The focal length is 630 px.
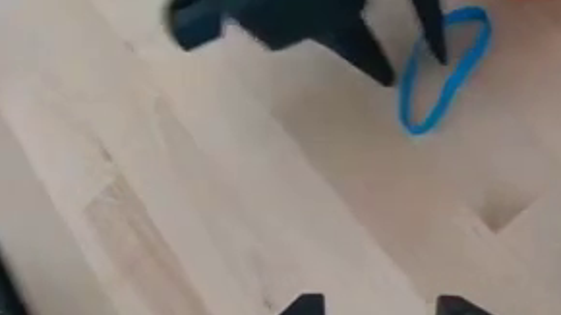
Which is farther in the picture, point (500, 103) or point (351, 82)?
point (351, 82)

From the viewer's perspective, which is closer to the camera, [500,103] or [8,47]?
[500,103]

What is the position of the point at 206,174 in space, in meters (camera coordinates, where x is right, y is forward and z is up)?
(-0.042, 0.367, -0.011)

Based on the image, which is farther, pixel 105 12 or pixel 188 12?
pixel 105 12

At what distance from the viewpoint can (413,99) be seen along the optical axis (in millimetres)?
334

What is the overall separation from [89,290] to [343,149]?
0.170 metres

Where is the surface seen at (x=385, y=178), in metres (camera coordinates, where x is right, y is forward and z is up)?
(0.055, 0.325, -0.011)

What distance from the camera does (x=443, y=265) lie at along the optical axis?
29.8 cm

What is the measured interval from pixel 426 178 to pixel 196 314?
0.469 ft

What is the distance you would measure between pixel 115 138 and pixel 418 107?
0.620 ft

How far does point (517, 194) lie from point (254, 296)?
0.144 metres

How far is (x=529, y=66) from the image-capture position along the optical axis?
316mm

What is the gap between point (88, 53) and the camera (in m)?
0.434

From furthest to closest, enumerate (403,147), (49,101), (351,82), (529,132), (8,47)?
(8,47), (49,101), (351,82), (403,147), (529,132)

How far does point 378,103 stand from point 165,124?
0.132 m

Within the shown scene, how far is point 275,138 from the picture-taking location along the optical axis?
358 millimetres

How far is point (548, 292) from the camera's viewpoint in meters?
0.276

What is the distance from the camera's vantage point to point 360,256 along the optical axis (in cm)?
31.5

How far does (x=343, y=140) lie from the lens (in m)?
0.342

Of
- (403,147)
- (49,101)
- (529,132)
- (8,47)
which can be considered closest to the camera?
(529,132)

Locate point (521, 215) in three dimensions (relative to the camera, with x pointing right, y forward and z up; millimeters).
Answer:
(116, 292, -28)

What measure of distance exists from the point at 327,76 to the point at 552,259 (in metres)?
0.157

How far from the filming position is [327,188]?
1.101ft
